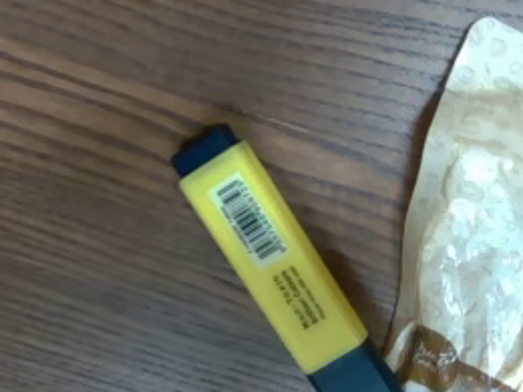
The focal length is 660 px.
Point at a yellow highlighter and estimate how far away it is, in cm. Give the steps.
Location: (226, 181)
Edge pixels: (261, 310), (325, 268)
Size in the image = sqrt((325 - 261)^2 + (310 - 268)^2) = 77 px
True size ≈ 2.4 cm
Distance = focal length * true size / size in the image = 660 * 2.4 / 77 = 20.6 cm
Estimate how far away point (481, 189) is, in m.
0.199
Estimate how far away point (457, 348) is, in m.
0.207
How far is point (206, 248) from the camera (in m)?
0.223
